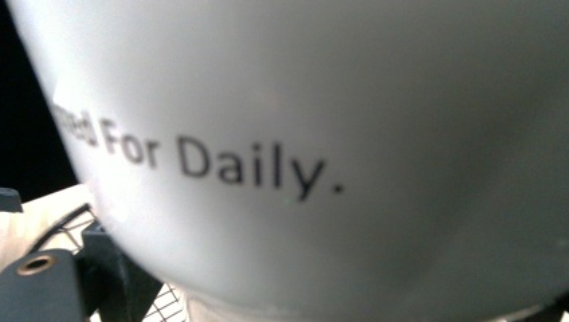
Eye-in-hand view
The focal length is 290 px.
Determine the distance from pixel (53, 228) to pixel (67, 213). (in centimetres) Just about 2.7 centimeters.
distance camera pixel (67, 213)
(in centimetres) I'd estimate 37.3 centimeters.
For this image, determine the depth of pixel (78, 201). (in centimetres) Approximately 39.3 centimeters.
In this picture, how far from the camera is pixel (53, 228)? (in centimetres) I'd estimate 35.0 centimeters.
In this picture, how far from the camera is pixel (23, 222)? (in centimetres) The depth is 36.3 centimeters.
